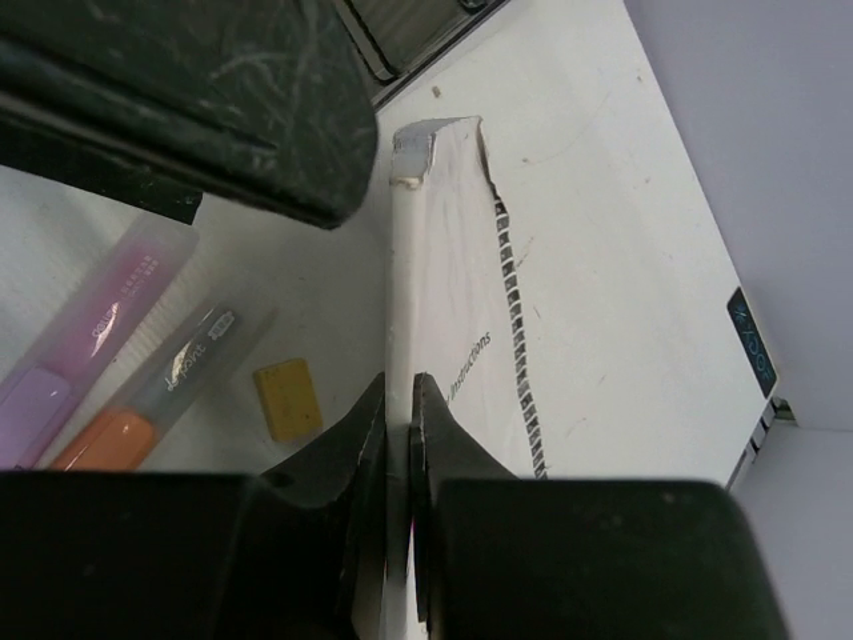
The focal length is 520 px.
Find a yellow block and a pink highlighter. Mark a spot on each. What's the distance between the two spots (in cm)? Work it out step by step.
Yellow block: at (285, 390), depth: about 22.7 cm
Pink highlighter: at (69, 356), depth: about 18.3 cm
Offset across the image: about 6.7 cm
Depth offset = 22.7 - 18.3 = 4.4 cm
Distance = sqrt(offset across the image^2 + depth offset^2) = sqrt(6.7^2 + 4.4^2) = 8.0 cm
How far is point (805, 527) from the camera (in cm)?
44.6
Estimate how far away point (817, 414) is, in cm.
51.1
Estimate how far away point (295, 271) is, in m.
0.244
